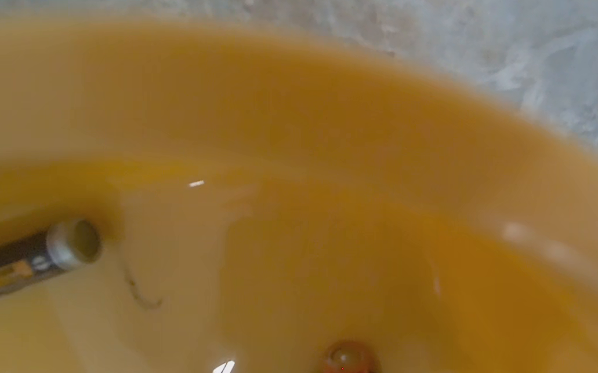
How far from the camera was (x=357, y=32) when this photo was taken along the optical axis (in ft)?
0.234

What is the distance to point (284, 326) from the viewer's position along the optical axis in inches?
3.54

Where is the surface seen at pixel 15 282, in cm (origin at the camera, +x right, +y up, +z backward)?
(-5.5, -1.7, -8.6)

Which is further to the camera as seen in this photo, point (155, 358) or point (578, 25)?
point (155, 358)

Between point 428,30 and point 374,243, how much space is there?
0.140 feet

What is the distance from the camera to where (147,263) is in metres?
0.089

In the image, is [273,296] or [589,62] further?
[273,296]

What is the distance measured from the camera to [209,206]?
0.085m

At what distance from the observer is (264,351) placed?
9.2 centimetres

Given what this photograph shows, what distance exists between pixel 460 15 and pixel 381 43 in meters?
0.016

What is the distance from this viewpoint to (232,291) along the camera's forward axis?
0.089m

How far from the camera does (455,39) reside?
0.229 ft

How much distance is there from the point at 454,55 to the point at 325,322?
60 millimetres

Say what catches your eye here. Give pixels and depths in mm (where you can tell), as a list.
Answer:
- orange battery [344, 368]: 87 mm
- yellow box [229, 84]

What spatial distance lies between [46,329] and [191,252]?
3.7 cm

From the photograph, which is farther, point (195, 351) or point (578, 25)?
point (195, 351)

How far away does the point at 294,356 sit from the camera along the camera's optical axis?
0.091 meters

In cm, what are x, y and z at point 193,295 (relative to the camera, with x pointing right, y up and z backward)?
(-2.2, -2.2, -9.0)
